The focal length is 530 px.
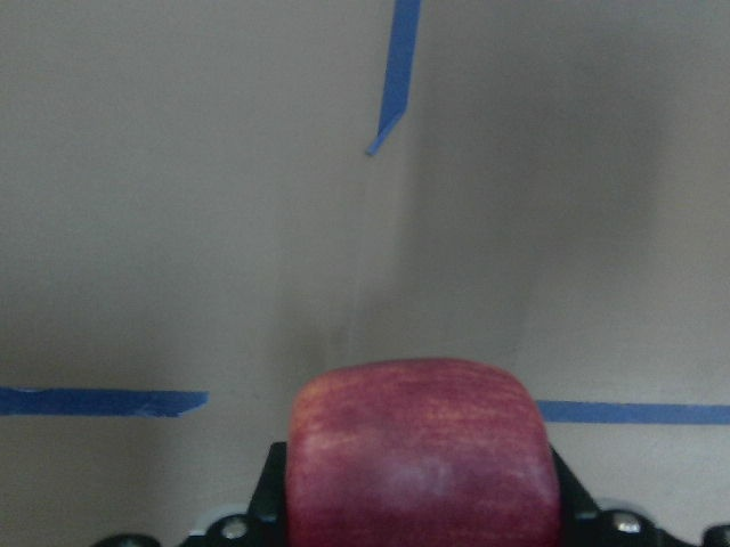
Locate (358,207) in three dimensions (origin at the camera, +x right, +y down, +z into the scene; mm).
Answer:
(-4, -26, 200)

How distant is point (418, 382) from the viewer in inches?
6.53

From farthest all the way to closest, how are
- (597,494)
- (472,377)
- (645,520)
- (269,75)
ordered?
(597,494)
(269,75)
(472,377)
(645,520)

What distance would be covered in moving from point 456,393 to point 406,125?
102mm

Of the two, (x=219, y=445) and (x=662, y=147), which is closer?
(x=219, y=445)

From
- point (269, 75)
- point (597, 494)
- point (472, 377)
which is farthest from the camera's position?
point (597, 494)

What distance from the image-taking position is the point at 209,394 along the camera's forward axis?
0.20m

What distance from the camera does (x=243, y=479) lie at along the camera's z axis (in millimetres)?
203

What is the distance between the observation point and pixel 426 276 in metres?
0.21

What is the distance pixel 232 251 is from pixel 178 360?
4.4 cm

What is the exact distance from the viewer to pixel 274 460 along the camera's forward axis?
0.14 metres

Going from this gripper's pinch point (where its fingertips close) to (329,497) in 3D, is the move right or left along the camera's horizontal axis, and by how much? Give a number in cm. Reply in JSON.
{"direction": "left", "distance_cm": 2.3}

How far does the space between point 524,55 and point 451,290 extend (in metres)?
0.10

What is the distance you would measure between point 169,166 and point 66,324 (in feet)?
0.21

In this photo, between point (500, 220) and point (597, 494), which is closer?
point (500, 220)

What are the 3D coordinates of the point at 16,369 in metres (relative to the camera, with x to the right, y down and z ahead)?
(-0.119, 0.032, 0.179)

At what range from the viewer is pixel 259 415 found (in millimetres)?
202

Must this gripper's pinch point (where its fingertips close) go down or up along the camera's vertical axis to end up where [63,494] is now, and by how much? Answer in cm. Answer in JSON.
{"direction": "down", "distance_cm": 2.1}

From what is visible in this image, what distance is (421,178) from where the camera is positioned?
0.20 m

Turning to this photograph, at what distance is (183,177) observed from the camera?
18.4cm

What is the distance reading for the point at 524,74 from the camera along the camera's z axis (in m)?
0.21

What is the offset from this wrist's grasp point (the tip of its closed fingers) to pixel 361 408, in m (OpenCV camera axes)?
(-0.015, -0.017, 0.000)

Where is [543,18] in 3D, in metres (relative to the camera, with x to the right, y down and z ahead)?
(0.069, -0.102, 0.209)

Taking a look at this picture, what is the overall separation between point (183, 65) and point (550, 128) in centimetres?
14.2

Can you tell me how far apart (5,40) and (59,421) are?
0.13m

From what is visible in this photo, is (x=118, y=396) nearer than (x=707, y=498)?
Yes

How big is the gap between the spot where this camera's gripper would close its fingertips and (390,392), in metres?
0.02
